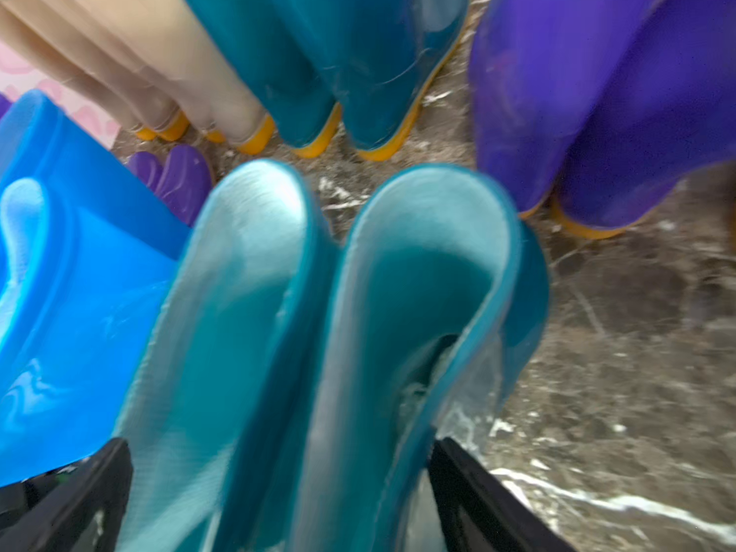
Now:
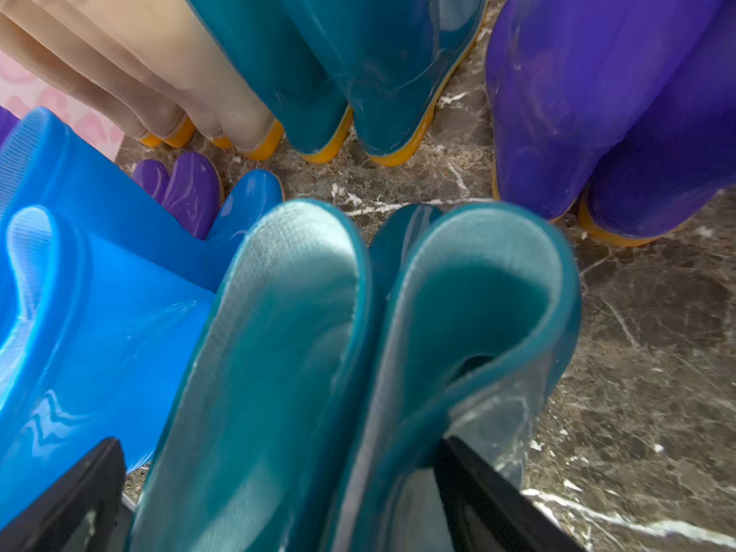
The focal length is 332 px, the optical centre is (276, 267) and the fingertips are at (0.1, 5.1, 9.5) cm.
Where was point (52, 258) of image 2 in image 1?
[41, 231]
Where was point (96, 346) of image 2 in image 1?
[79, 319]
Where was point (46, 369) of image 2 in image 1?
[30, 340]
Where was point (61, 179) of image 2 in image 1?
[53, 157]
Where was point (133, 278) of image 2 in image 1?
[118, 255]
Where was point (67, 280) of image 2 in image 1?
[54, 253]
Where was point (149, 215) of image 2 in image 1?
[138, 197]
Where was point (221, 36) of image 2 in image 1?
[212, 27]
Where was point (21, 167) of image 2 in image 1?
[15, 145]
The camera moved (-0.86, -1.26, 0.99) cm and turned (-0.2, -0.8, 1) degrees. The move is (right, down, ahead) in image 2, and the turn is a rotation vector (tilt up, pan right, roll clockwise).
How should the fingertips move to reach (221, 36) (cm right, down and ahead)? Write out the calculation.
Same point in image 1: (212, 27)
Lens distortion: small
With the camera's turn undone = (212, 27) rotated by (0.2, 0.8, -1) degrees = (212, 27)
Parallax in x = 212 - 221 = -9 px, too small to triangulate
Estimated depth ≈ 23.7 cm
Right of the camera ≈ -3.9 cm
Down from the camera ≈ -15.4 cm
From the fingertips = (right, down, depth) - fingertips = (-3.9, -15.4, 23.7) - (0.1, 5.1, 9.5) = (-4.0, -20.5, 14.2) cm
Is that point where the fingertips would close? no
